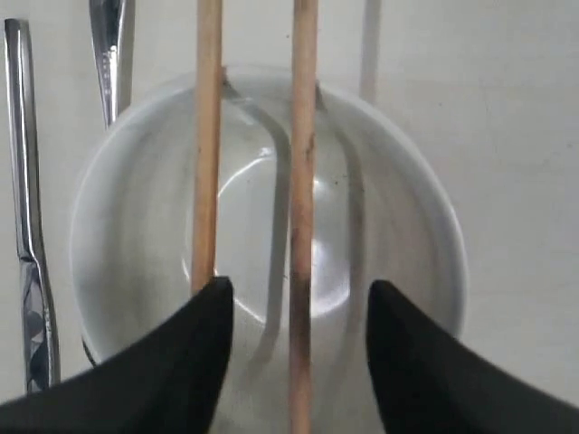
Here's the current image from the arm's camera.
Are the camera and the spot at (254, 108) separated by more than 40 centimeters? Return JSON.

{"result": false}

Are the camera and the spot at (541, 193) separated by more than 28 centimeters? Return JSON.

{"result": false}

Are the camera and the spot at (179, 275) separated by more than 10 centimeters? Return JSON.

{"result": true}

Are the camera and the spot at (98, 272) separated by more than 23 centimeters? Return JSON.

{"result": false}

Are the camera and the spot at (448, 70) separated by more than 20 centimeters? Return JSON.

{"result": false}

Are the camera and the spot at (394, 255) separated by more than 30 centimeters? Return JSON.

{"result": false}

